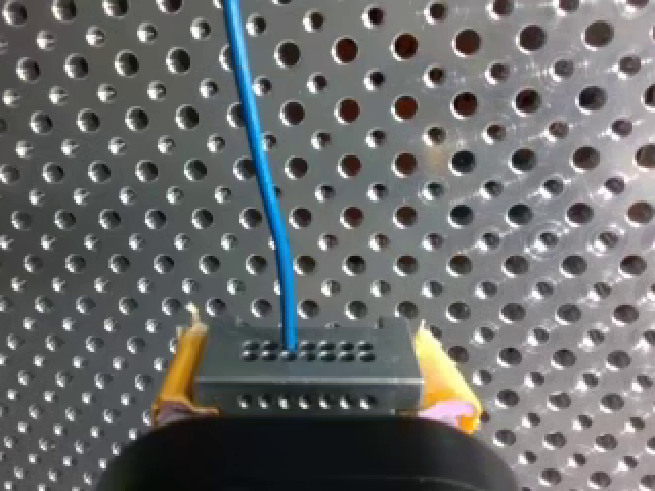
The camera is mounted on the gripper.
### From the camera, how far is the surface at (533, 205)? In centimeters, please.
22.6

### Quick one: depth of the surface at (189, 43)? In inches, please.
8.6

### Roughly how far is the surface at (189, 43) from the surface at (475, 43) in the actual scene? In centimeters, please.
9.9

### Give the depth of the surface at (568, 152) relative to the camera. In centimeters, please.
21.7

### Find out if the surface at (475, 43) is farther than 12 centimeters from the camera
Yes.

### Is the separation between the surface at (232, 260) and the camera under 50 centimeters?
Yes.

